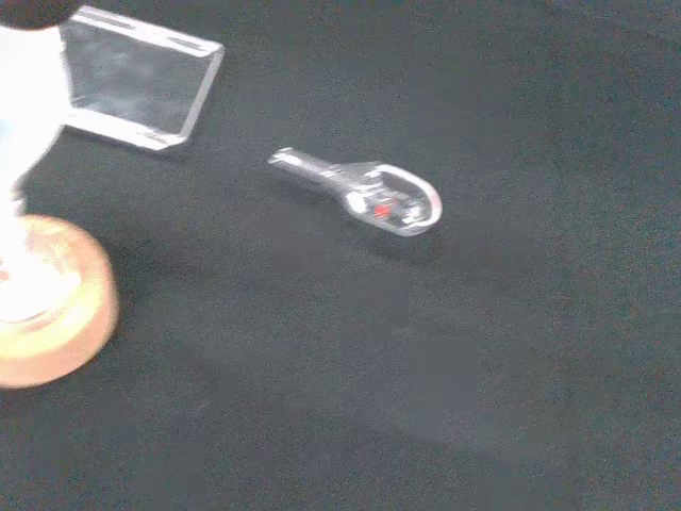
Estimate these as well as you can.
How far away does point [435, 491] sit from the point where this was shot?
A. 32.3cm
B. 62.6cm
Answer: A
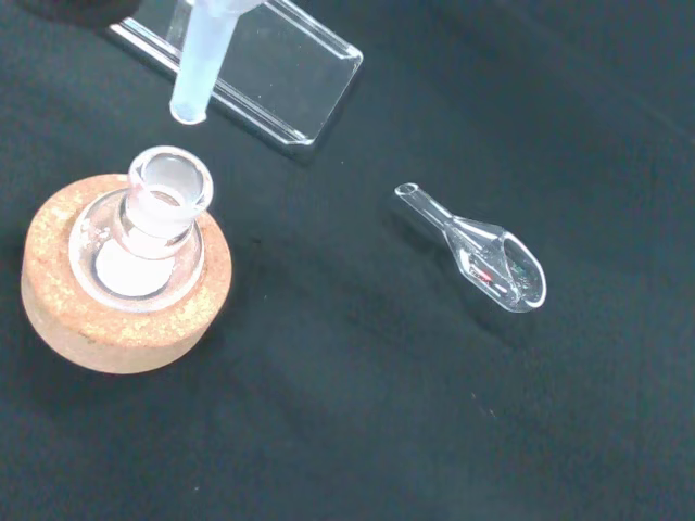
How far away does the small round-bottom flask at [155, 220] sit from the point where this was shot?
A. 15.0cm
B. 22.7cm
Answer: B
